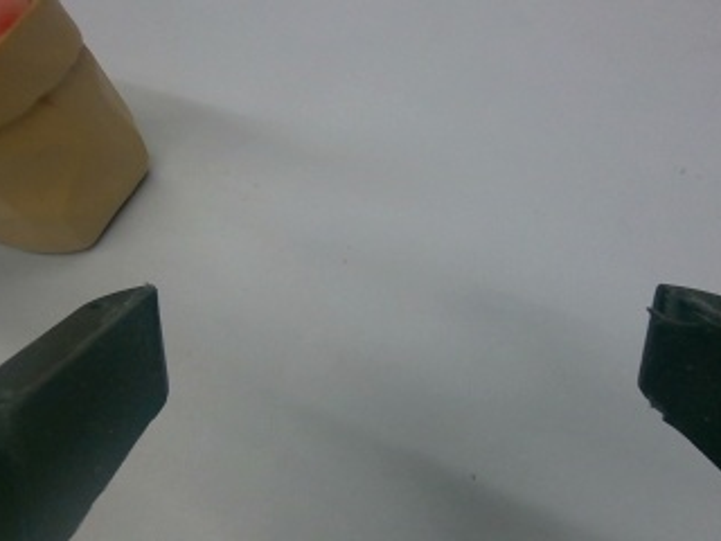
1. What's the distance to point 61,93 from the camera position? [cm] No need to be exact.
14 cm
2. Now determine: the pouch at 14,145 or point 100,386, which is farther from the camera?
The pouch at 14,145
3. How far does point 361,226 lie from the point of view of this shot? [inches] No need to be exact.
7 in
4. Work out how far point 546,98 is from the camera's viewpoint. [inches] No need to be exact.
8 in
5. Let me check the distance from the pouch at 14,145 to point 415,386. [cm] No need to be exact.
14 cm
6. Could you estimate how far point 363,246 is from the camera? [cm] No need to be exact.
18 cm
